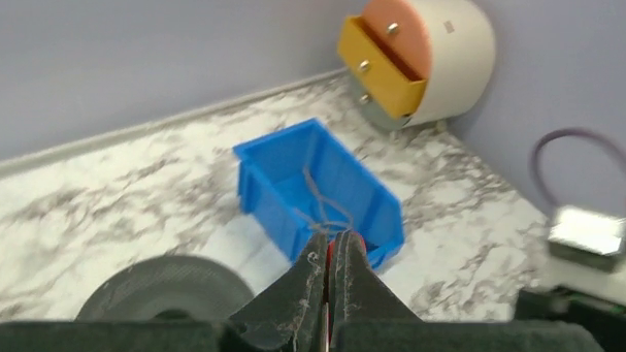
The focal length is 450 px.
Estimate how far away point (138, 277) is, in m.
0.520
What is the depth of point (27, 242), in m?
0.585
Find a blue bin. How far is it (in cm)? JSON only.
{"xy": [297, 151], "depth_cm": 72.6}
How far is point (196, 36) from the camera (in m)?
0.730
